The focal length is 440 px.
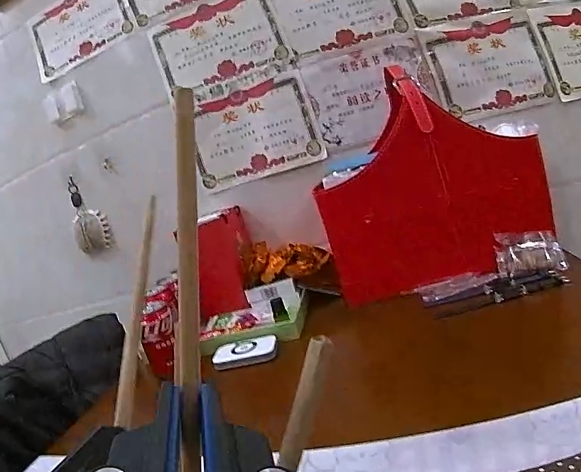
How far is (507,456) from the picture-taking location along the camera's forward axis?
30.0 centimetres

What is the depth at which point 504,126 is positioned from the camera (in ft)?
2.23

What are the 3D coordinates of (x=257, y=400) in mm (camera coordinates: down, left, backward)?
(203, 36, -518)

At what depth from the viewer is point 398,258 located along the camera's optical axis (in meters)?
0.72

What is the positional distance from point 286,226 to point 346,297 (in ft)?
0.80

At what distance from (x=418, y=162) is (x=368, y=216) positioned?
122 millimetres

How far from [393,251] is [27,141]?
0.92m

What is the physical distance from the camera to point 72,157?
3.179 ft

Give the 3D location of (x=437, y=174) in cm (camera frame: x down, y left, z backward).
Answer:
(-9.9, -23.6, -66.7)

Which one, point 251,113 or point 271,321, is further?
point 251,113

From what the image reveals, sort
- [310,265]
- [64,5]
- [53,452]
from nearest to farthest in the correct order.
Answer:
1. [53,452]
2. [310,265]
3. [64,5]

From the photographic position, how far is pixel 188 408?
0.331 feet

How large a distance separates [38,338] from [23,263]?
235 mm

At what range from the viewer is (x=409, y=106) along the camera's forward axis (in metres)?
0.64

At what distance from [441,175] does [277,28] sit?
0.46 m

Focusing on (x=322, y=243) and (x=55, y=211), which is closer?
(x=322, y=243)

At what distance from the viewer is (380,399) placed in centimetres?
45.0

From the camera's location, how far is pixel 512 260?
638 mm

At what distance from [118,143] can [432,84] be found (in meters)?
0.70

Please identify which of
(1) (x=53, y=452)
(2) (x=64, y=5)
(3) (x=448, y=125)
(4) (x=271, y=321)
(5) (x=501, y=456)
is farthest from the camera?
(2) (x=64, y=5)

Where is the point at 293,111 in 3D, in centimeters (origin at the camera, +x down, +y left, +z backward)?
(-25.5, -1.4, -88.3)

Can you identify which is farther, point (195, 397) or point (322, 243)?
point (322, 243)

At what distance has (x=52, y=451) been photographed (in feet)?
1.56
